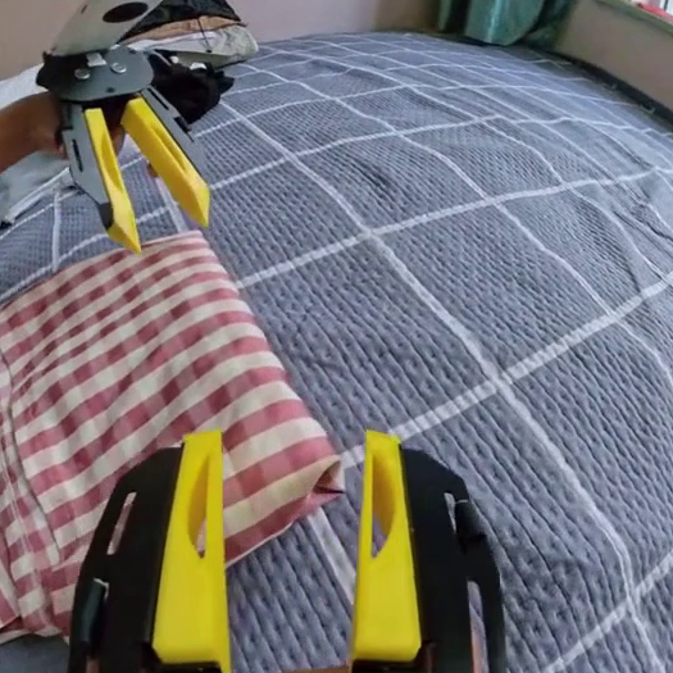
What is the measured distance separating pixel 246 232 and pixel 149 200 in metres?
0.16

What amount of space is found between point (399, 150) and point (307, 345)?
31.3 cm

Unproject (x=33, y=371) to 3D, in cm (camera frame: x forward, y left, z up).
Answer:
(22.2, 23.6, -1.1)

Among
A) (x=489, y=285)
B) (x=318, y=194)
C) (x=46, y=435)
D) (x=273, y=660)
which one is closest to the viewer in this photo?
(x=273, y=660)

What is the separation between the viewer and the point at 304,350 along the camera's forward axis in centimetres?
25.3

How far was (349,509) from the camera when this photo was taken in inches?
7.24

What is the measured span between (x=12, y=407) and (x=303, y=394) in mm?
228

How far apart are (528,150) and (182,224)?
46.7cm

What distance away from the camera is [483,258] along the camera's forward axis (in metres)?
0.32

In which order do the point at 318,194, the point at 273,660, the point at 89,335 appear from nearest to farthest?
the point at 273,660
the point at 89,335
the point at 318,194

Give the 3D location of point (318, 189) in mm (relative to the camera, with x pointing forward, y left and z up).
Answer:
(379, 17, 158)

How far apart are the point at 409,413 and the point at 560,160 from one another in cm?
48.3

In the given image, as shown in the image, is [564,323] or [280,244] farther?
[280,244]

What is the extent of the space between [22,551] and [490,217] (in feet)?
1.61

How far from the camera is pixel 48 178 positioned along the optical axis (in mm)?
445

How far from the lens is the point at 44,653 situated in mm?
118

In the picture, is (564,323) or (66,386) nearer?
(66,386)

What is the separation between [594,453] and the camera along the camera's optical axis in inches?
7.86

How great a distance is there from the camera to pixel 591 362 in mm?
245

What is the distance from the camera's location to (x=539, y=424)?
0.702ft

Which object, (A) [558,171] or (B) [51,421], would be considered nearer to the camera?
(B) [51,421]

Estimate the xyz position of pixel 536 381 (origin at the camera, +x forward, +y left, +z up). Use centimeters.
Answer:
(23.5, -14.3, -2.5)

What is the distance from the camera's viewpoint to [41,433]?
19.3 centimetres
